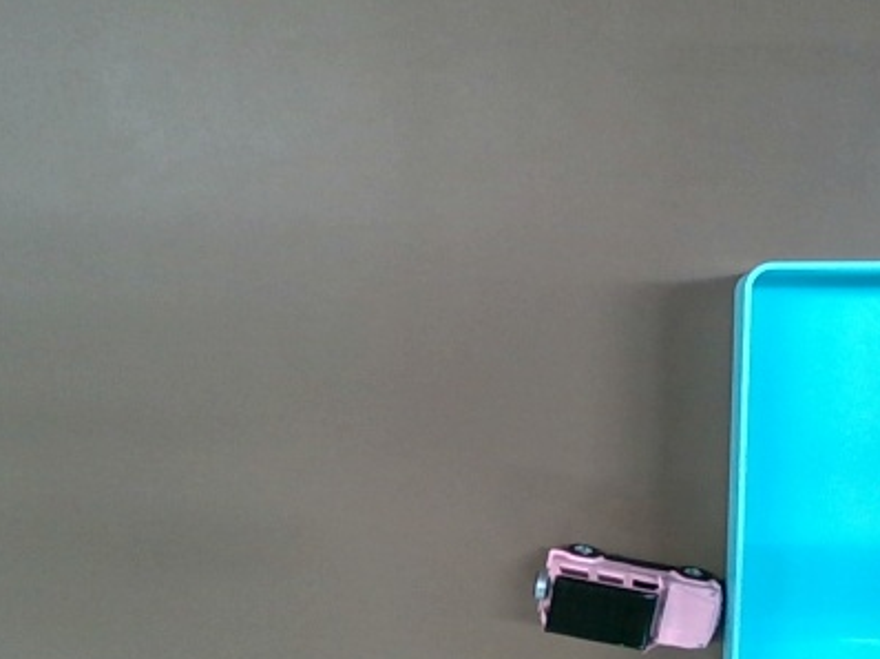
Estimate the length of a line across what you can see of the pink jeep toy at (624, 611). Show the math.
Real size ~ 5.4 cm
Edges: (618, 645), (635, 561)
Size in pixels = sqrt((635 - 618)**2 + (645 - 561)**2) = 86 px
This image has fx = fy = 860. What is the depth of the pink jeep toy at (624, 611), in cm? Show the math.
Depth = focal length * real size / size in pixels = 860 * 5.4 / 86 = 54.0 cm
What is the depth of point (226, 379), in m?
0.567
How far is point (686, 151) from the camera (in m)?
0.523
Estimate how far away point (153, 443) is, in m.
0.579
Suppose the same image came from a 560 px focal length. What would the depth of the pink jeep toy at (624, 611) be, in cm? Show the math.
Depth = focal length * real size / size in pixels = 560 * 5.4 / 86 = 35.2 cm
